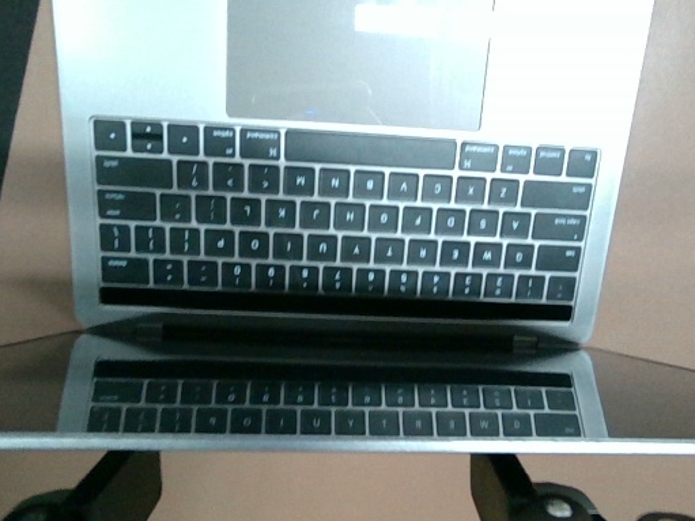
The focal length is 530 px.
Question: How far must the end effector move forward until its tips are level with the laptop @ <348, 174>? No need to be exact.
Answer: 5in.

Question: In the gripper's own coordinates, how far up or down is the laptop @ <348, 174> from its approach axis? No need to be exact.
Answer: Up 3in.

